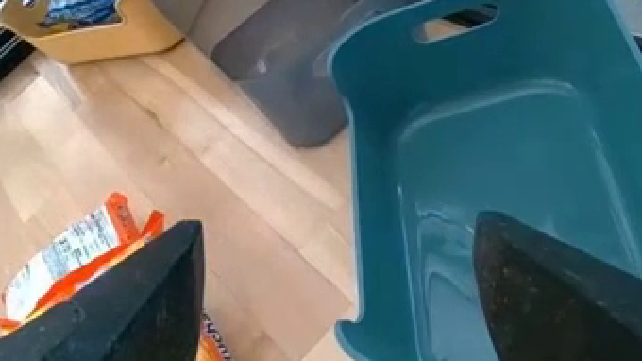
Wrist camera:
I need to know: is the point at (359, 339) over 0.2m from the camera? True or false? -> True
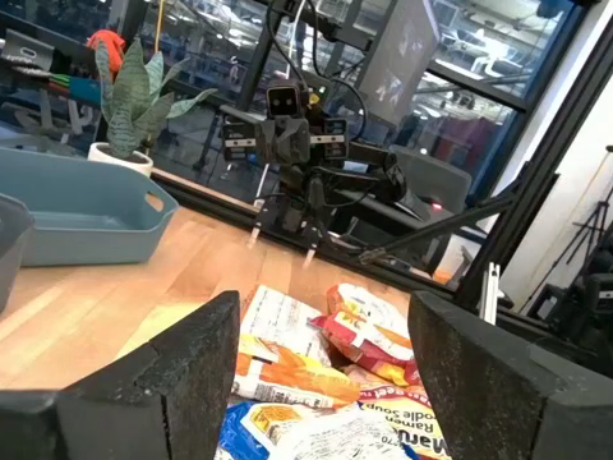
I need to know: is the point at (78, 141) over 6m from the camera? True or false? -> False
